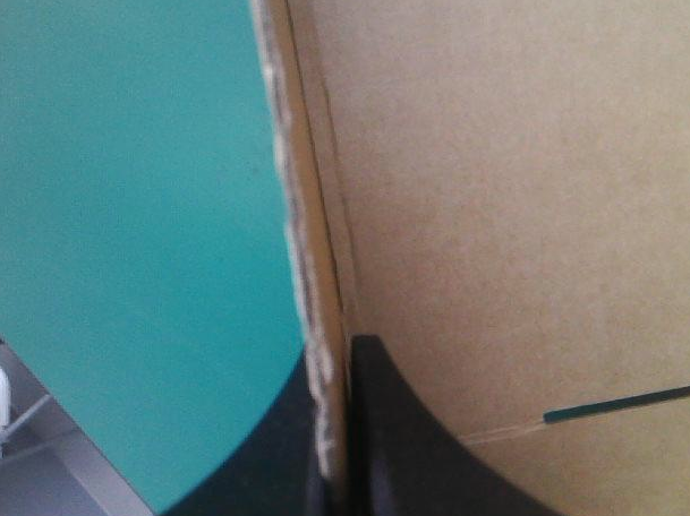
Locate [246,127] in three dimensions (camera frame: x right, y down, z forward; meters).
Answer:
(-0.054, -0.072, 0.303)

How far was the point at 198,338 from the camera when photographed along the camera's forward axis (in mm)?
382

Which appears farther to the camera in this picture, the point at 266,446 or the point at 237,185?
the point at 237,185

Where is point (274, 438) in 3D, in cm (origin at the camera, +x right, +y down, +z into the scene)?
(-1.0, 2.6, 8.1)

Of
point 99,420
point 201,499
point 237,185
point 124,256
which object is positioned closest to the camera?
point 201,499

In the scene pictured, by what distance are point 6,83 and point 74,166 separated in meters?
0.09

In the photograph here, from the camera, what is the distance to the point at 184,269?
368 mm

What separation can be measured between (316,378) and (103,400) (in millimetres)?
437

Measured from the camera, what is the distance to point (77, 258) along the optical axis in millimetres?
432

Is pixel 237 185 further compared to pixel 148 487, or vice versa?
pixel 148 487

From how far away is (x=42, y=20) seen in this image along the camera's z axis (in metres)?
0.36

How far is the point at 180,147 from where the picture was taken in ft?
1.10

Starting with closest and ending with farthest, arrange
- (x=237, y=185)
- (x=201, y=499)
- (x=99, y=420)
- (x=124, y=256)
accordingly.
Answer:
(x=201, y=499), (x=237, y=185), (x=124, y=256), (x=99, y=420)

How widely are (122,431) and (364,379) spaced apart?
0.44 meters

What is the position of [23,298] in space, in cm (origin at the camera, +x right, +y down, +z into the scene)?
(-28.3, 3.5, 49.8)

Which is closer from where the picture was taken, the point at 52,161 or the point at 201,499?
the point at 201,499

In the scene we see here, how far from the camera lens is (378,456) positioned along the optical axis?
76 mm

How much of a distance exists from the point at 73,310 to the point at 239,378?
0.18m

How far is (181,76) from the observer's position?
31.6 cm

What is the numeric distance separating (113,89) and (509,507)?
0.36 meters

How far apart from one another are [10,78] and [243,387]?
0.28 metres

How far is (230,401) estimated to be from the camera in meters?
0.38

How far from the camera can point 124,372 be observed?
17.55 inches
